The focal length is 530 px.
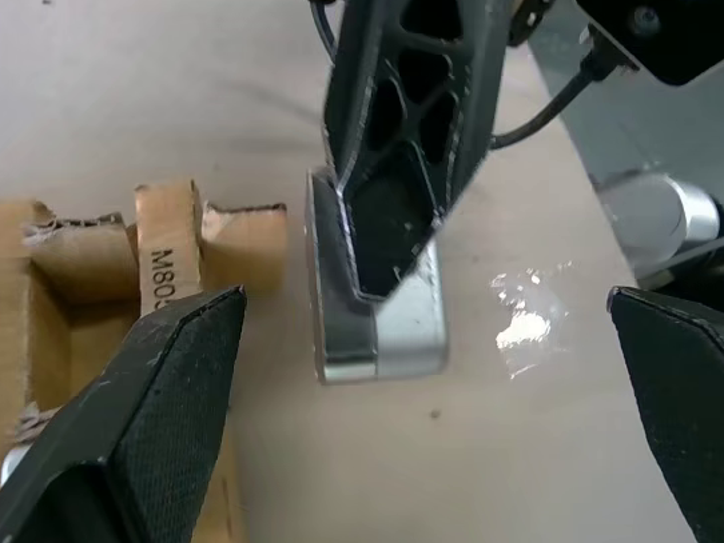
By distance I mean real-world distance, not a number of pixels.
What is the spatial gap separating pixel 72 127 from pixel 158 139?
31 mm

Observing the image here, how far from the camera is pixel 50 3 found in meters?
0.227

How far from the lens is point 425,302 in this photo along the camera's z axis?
10.0 cm

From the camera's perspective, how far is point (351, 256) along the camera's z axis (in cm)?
9.1

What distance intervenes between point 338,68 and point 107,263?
0.338 ft

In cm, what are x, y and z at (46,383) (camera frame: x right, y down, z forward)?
(-8.3, 3.0, 13.9)

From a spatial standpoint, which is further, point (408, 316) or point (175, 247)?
point (175, 247)

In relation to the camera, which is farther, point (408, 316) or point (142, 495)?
point (408, 316)

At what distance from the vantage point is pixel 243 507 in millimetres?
151

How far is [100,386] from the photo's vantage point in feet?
0.214

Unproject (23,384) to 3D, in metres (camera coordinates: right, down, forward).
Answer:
(-0.081, 0.027, 0.128)

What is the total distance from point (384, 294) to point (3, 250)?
0.112 metres

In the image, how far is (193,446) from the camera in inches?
2.98

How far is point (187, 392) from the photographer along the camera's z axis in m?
0.074

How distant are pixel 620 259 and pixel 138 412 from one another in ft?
0.690

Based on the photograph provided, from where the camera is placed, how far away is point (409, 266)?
9.0 centimetres

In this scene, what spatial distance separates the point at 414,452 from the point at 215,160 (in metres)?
0.131

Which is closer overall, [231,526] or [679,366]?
[679,366]

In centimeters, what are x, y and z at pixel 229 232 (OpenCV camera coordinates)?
(-3.8, -1.1, 15.3)

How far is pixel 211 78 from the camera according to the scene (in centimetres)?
22.6

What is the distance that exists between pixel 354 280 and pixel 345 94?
1.25 inches

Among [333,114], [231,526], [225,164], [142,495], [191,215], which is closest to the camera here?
[142,495]

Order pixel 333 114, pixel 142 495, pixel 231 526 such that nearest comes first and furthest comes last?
pixel 142 495
pixel 333 114
pixel 231 526
